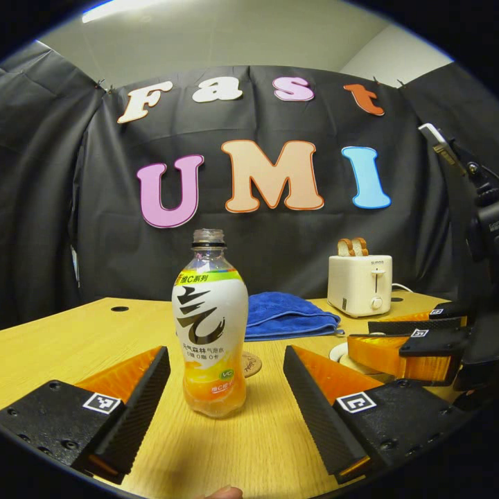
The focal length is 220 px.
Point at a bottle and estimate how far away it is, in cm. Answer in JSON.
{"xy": [210, 295], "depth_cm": 14.5}
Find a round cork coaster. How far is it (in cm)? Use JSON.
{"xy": [250, 359], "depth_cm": 28.8}
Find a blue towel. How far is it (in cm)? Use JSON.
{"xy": [284, 316], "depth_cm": 40.8}
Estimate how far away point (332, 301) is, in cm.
55.6
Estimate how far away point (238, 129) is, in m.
0.72
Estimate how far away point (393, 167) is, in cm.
61.8
